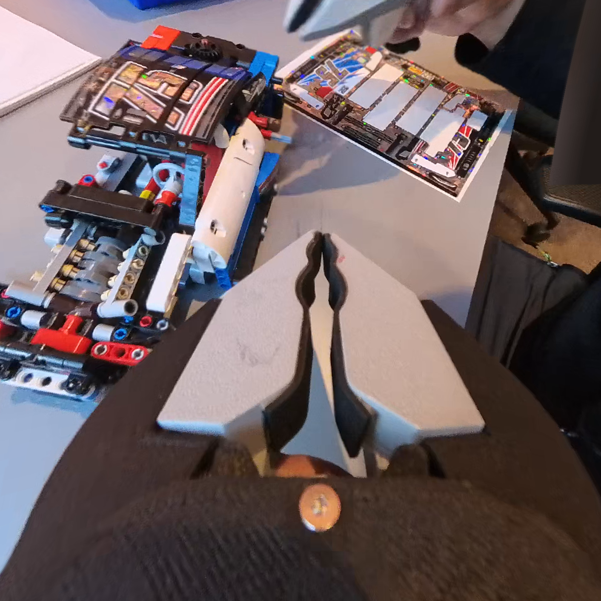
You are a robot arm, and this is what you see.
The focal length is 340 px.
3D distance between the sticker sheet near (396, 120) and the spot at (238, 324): 29 cm.
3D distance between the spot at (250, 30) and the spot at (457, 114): 23 cm.
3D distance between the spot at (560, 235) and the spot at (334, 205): 129 cm.
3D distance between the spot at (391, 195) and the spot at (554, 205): 18 cm.
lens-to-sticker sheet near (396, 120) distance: 30 cm.
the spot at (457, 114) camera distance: 31 cm.
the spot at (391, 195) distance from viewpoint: 26 cm.
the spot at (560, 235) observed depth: 114 cm.
